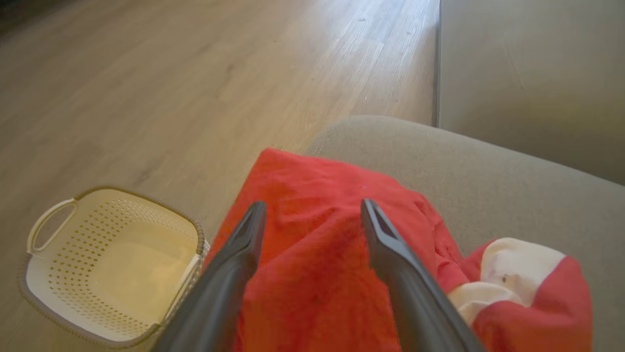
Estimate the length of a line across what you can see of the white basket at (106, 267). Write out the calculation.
True span ≈ 24.7 cm
Opposite edges: (74, 331), (142, 197)
Apparent span = √((142 - 74)² + (331 - 197)²) = 150 px
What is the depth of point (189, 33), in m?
1.104
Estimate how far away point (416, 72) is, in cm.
99.6
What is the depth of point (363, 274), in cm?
11.7
